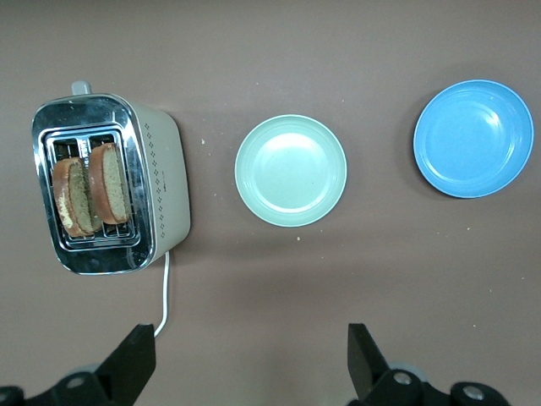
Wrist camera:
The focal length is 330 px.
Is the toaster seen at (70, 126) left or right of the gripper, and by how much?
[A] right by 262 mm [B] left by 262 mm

[B]

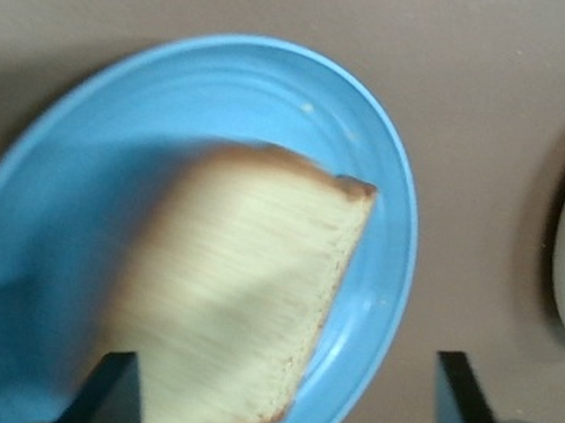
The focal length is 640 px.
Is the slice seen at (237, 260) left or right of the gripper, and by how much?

left by 20 mm

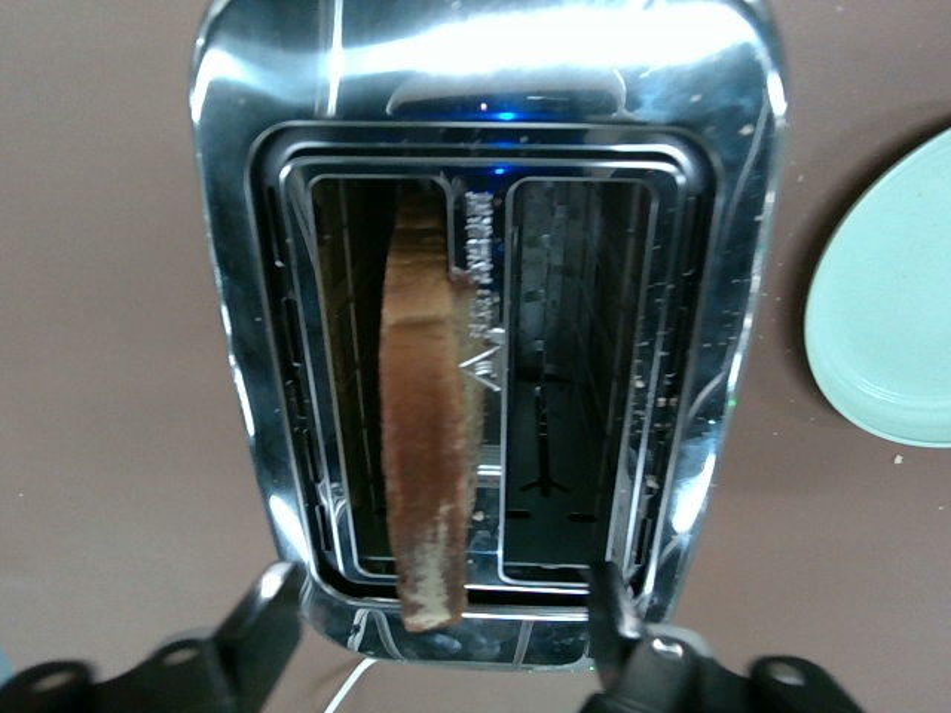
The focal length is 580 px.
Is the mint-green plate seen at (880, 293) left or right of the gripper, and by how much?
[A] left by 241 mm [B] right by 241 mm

[B]

